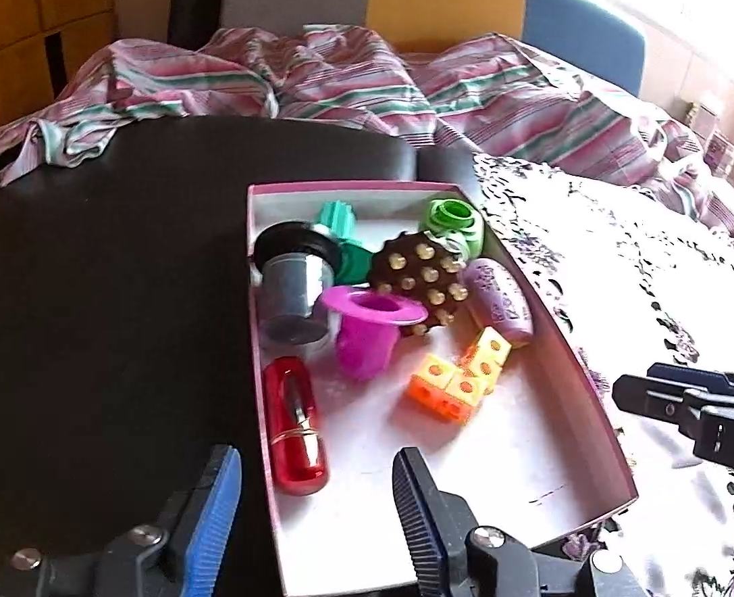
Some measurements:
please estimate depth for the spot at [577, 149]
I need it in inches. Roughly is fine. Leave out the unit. 25
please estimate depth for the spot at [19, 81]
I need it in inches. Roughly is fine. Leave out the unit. 27
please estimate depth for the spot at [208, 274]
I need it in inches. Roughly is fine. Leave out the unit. 12
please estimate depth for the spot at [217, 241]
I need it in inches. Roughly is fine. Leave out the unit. 13
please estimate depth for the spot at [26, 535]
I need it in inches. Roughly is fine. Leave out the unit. 5
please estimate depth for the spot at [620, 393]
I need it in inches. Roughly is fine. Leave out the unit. 7
